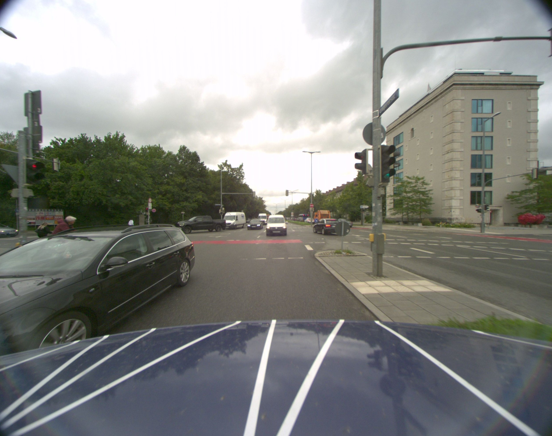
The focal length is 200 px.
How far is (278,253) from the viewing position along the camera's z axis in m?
9.73

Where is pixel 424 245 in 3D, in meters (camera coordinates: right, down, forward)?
(9.36, 1.71, 12.75)

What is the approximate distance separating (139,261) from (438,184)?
43.0 metres

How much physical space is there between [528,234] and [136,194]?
165ft

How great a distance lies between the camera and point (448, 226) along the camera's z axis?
28.9 m

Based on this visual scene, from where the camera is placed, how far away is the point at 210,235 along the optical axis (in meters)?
18.9

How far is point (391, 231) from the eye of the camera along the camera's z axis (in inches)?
1039

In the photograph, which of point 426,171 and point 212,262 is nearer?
point 212,262

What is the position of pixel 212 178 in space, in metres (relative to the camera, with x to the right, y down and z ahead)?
(-15.15, -9.28, 47.59)

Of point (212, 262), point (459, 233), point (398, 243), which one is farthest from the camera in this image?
point (459, 233)

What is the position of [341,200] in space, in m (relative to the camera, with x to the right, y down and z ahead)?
(15.45, -4.14, 47.36)

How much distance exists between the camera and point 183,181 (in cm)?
3788

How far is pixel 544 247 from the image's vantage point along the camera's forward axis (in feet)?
43.6

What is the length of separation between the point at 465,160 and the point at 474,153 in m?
1.80

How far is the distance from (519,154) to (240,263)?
155 ft

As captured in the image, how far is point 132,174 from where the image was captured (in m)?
30.4

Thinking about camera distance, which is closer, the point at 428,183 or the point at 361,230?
the point at 361,230

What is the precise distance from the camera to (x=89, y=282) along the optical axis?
2.52m

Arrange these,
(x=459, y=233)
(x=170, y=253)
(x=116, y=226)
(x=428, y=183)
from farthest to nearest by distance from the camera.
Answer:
(x=428, y=183) → (x=116, y=226) → (x=459, y=233) → (x=170, y=253)

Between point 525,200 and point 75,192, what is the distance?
61461mm

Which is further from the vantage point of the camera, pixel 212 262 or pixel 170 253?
pixel 212 262

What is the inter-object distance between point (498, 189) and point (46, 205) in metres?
68.7

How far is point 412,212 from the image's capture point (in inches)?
1350
